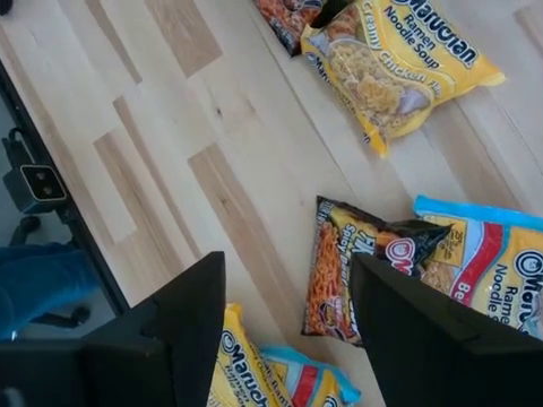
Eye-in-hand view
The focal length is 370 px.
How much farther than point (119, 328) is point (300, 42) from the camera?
Roughly 292 mm
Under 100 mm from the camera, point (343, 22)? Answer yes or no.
No
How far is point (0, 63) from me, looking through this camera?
Roughly 421 mm
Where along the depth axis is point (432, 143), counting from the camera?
Roughly 350 mm
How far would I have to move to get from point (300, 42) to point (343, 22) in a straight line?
Roughly 45 mm
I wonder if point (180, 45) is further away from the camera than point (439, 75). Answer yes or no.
Yes
